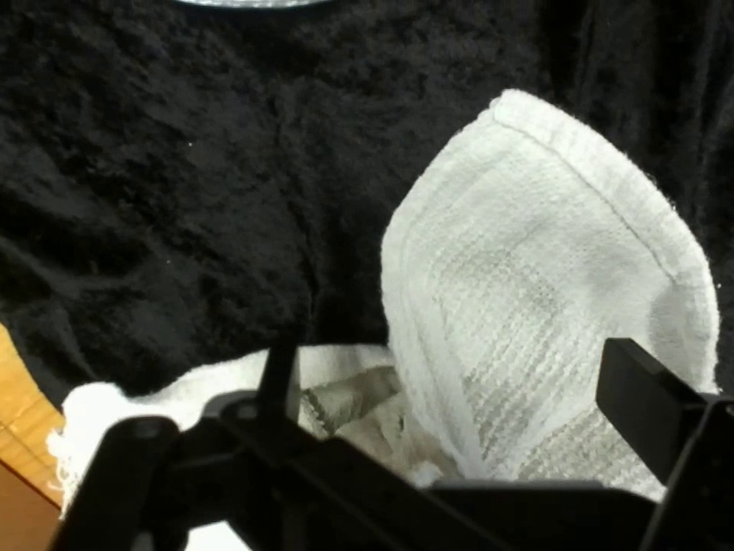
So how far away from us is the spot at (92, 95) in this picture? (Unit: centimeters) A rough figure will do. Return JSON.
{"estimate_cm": 19}
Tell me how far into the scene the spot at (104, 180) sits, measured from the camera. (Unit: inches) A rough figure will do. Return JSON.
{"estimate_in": 8}
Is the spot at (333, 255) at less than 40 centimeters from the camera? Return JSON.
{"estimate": true}
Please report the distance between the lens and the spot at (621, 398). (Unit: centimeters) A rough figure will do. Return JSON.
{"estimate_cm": 15}
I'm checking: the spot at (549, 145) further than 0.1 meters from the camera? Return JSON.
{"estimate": true}
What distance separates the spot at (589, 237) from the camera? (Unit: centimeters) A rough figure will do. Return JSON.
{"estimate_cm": 19}
